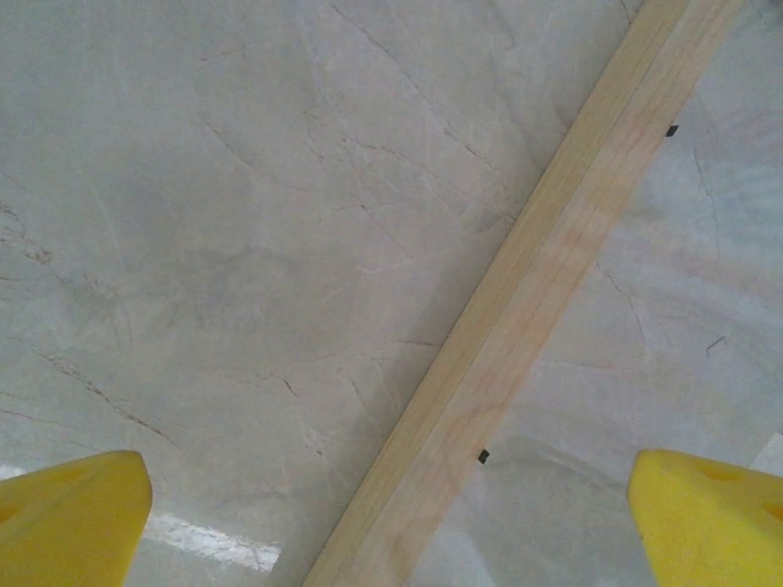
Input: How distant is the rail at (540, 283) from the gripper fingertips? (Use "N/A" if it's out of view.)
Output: 8.7 cm
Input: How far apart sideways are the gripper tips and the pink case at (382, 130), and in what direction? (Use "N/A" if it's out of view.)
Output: N/A
